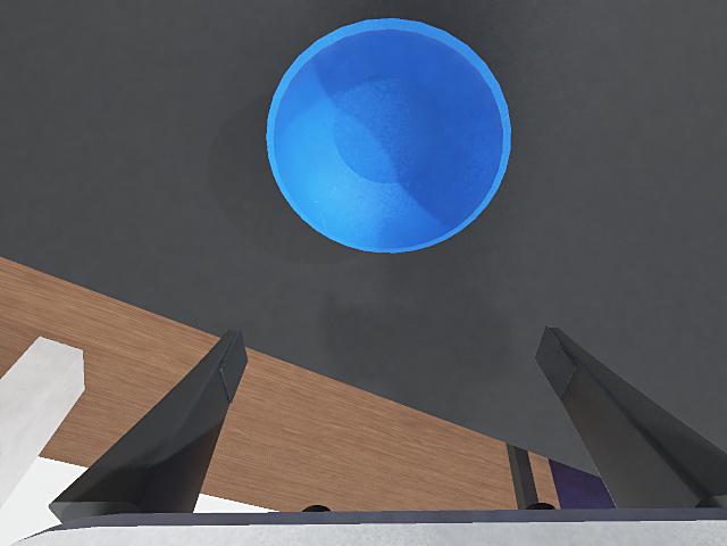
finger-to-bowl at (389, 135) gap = 112 mm.
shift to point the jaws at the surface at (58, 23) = 148 mm left / 96 mm up.
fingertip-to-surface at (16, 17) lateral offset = 167 mm left.
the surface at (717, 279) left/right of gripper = Right.
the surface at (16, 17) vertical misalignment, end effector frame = 98 mm up.
